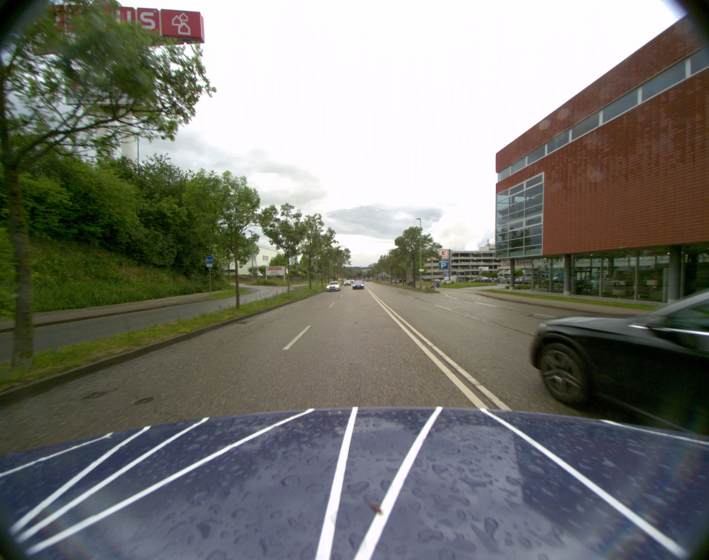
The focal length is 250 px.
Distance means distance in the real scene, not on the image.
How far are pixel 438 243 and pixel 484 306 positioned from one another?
82.7ft

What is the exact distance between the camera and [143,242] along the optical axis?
58.1 feet

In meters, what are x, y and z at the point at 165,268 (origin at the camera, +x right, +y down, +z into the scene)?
(-15.64, -1.18, 20.46)

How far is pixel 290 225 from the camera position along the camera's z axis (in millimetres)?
20323

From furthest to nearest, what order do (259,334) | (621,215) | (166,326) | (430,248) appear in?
(430,248), (621,215), (166,326), (259,334)

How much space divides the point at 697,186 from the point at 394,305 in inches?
745

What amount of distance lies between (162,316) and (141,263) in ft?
33.6

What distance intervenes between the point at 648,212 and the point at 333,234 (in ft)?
86.2

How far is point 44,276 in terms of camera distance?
1199 cm

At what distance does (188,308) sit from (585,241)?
3003 cm

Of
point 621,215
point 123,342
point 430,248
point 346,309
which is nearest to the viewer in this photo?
point 123,342

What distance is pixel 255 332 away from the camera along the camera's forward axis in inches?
334

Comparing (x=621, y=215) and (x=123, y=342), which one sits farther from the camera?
(x=621, y=215)

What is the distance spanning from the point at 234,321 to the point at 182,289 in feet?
44.3

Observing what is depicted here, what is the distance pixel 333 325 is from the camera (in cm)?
944

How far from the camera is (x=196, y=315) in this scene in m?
11.5

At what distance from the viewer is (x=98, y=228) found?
15.1 meters

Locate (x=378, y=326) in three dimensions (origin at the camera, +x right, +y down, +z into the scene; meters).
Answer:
(0.81, 1.58, 8.94)

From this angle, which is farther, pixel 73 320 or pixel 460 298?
pixel 460 298

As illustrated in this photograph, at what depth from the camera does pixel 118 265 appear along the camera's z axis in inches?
640

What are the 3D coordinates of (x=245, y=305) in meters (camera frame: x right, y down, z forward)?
(-6.37, 1.29, 14.33)

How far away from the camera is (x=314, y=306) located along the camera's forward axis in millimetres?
16028

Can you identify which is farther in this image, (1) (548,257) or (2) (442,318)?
(1) (548,257)
